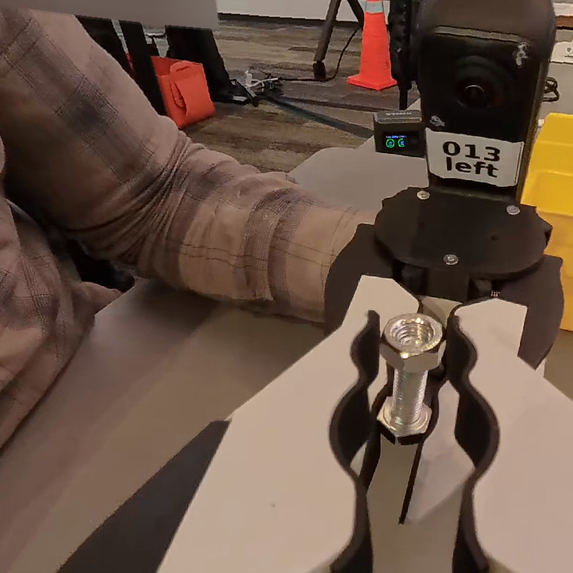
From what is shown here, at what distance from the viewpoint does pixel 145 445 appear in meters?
0.351

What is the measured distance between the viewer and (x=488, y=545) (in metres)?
0.063

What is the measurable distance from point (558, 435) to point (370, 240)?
0.156 metres

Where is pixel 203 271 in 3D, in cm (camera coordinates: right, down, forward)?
(-5.7, -0.9, 43.3)

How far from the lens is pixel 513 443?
80 mm

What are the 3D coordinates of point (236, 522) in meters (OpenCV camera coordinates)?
(-0.007, 0.034, 0.075)

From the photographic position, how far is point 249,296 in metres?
0.432

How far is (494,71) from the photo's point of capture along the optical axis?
0.175 metres

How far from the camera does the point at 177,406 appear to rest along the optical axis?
37.6cm

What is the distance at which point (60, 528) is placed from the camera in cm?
30.9

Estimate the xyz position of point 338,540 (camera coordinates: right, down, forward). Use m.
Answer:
(0.007, 0.035, 0.069)

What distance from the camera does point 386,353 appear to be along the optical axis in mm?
143

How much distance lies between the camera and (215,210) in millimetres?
429
